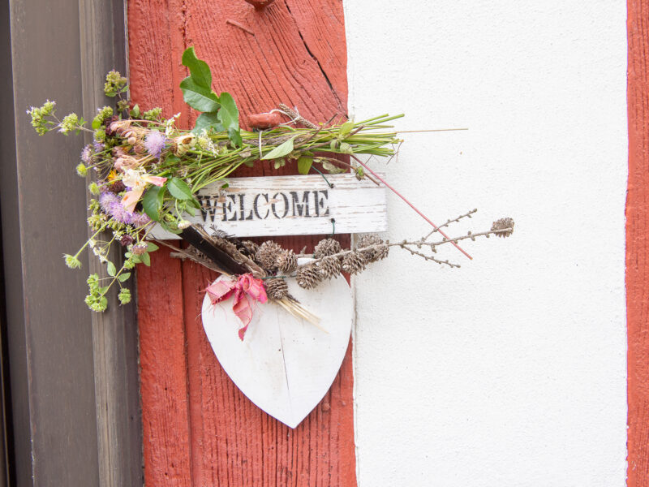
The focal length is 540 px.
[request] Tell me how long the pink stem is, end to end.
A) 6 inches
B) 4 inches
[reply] A
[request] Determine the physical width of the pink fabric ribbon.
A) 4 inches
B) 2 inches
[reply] B
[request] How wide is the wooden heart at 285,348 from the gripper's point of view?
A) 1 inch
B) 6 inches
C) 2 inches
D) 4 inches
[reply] B
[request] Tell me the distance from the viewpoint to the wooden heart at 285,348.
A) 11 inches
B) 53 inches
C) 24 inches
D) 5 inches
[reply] C
